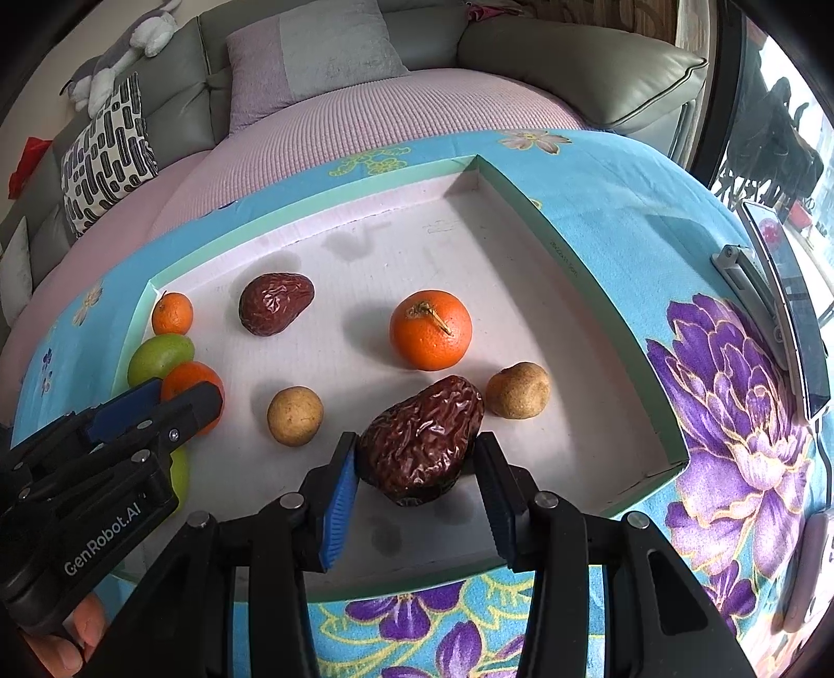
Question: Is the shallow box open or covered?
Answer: The shallow box is open at the top.

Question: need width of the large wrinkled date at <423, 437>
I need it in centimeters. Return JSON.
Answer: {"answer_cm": 3.3}

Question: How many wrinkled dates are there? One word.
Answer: Two

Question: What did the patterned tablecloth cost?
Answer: Can't tell from the photo.

